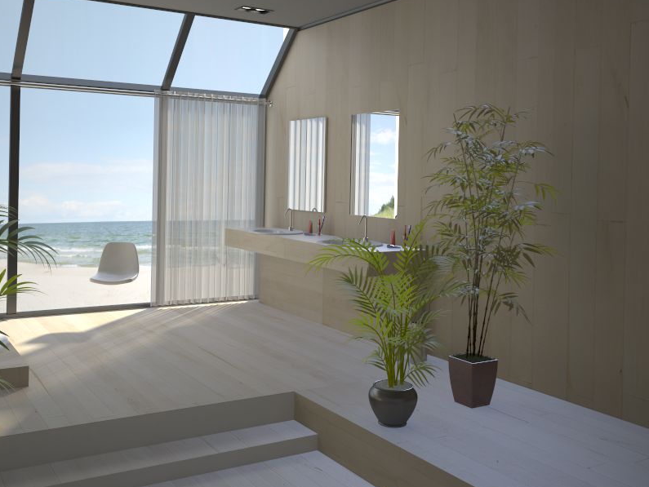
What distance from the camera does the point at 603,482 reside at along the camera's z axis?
329 cm

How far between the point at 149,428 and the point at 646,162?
3031 mm

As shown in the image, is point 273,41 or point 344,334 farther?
point 273,41

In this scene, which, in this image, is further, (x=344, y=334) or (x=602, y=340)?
(x=344, y=334)

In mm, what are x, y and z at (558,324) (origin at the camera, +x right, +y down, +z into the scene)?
(1407, 481, 4466)

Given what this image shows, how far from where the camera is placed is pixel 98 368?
15.9 feet

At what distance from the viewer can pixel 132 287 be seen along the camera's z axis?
1694cm

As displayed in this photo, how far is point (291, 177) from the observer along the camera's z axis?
7.06 metres

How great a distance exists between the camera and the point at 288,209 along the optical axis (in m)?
6.81

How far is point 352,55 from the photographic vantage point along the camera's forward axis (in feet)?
20.2

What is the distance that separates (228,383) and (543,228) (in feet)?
7.13

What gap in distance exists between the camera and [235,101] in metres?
7.17

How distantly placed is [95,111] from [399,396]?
14.2m

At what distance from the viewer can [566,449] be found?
12.0ft

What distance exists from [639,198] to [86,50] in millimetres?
14628

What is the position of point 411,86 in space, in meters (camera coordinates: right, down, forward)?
(0.67, -1.21, 5.51)

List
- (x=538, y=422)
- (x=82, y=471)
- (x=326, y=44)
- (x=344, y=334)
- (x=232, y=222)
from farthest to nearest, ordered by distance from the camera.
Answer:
(x=232, y=222), (x=326, y=44), (x=344, y=334), (x=538, y=422), (x=82, y=471)

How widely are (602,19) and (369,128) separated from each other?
2.28 meters

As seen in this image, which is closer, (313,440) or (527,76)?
(313,440)

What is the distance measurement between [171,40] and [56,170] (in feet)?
13.2

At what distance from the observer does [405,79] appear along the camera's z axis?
18.3ft

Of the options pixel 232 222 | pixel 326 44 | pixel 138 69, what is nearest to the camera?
pixel 326 44

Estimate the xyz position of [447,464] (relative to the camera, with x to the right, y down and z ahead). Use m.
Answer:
(0.56, 1.00, 3.42)
